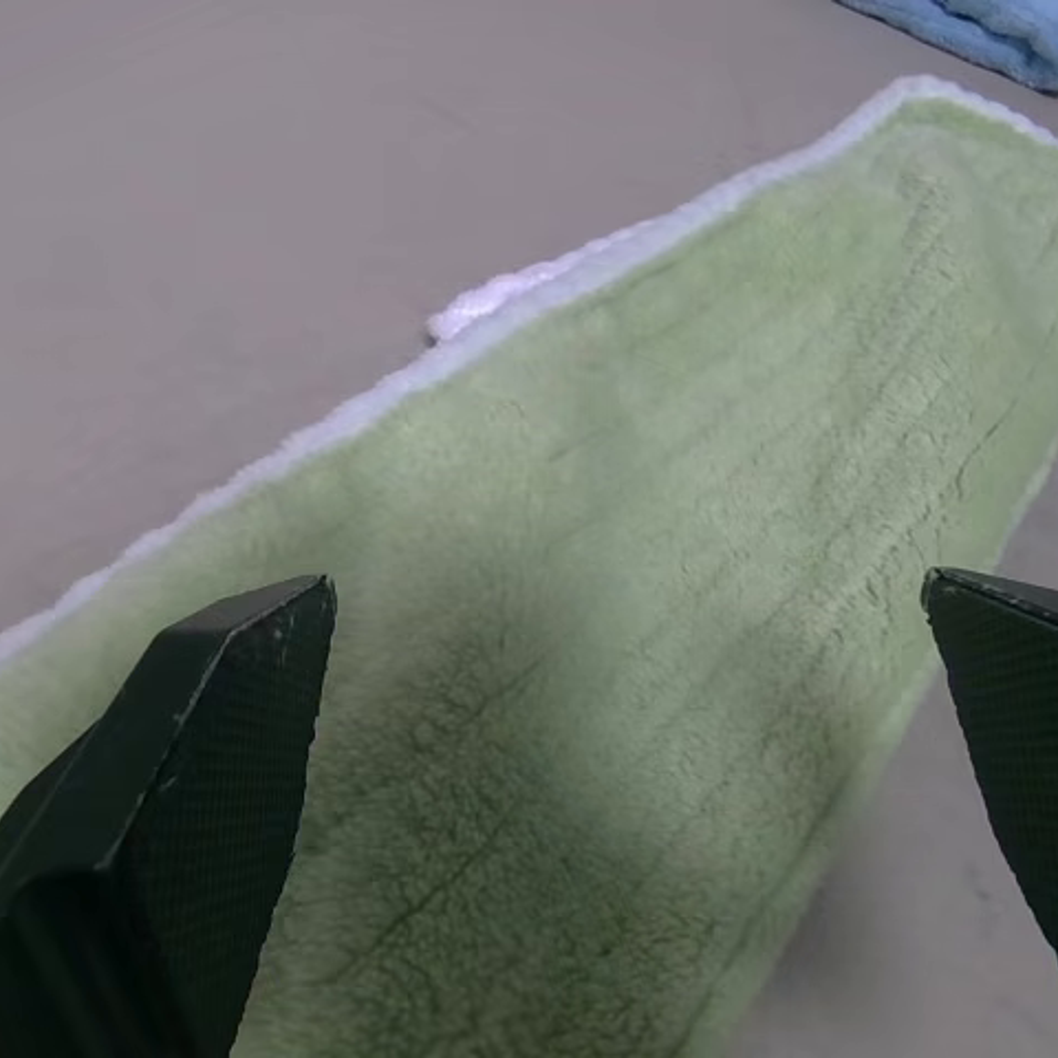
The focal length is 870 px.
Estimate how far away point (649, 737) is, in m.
0.121
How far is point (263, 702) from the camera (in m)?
0.080
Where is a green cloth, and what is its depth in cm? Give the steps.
Location: (682, 616)
Edges: (365, 392), (756, 990)
Apparent span = √((756 - 365)² + (990 - 392)²) = 714 px
Physical span ≈ 10.5 cm
Depth = focal length · physical span / apparent span = 870 · 10.5 / 714 = 12.8 cm
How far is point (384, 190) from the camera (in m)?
0.235
